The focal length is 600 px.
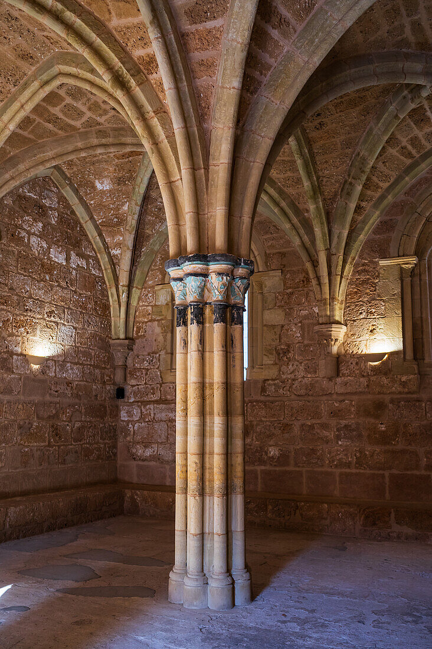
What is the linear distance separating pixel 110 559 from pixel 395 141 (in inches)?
213

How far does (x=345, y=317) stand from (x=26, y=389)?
163 inches

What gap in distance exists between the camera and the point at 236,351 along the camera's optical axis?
457 centimetres

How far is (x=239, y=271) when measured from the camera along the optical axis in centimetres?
460

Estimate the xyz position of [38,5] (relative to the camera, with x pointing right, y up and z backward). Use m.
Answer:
(-1.37, 2.47, -4.61)

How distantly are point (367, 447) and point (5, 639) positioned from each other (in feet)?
16.3

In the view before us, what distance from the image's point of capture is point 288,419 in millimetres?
7930

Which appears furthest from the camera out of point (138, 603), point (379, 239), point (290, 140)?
point (379, 239)

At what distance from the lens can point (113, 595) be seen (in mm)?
4445

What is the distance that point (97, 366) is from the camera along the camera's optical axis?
8.62 metres

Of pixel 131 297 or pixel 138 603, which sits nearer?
pixel 138 603

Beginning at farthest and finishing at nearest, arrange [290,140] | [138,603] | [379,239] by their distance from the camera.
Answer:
[379,239] → [290,140] → [138,603]

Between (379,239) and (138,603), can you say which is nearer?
(138,603)

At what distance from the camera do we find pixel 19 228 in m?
7.29

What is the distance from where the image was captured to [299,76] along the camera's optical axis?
4.55 metres

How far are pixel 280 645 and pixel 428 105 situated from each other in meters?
5.35

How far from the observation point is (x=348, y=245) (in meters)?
7.60

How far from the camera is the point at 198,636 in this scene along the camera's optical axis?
3.62 m

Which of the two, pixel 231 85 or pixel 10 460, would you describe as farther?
pixel 10 460

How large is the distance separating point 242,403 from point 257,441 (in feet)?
12.1

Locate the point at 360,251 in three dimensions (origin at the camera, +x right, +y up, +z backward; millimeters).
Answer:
(1897, 962, -7793)

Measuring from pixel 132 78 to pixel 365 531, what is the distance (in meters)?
5.32

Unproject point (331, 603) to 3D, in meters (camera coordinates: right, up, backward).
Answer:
(0.83, -2.00, -4.27)
